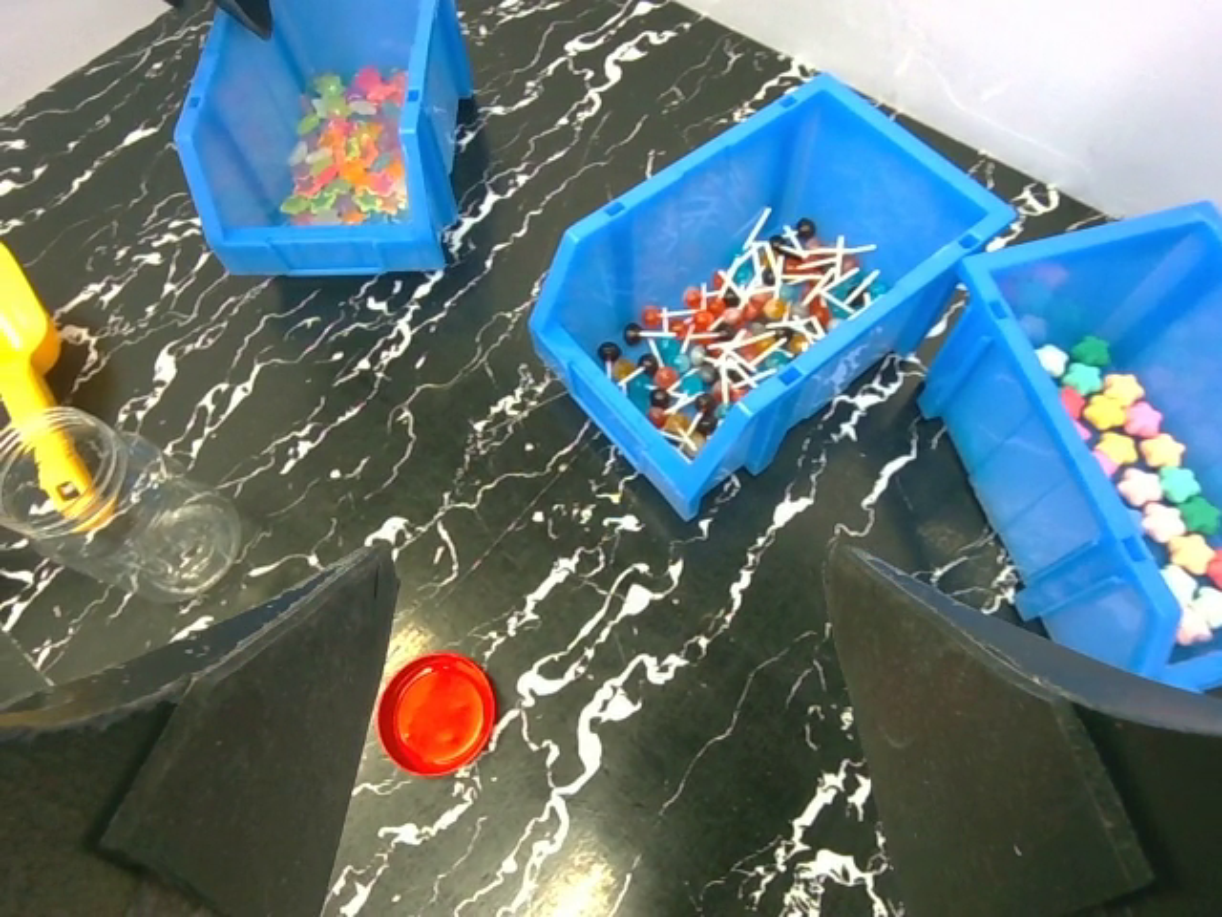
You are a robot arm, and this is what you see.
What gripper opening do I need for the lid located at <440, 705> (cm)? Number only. 6.5
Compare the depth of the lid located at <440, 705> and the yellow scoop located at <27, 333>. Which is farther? yellow scoop
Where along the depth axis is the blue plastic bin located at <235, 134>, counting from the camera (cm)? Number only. 50.9
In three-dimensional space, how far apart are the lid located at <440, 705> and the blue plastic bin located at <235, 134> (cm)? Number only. 40.7
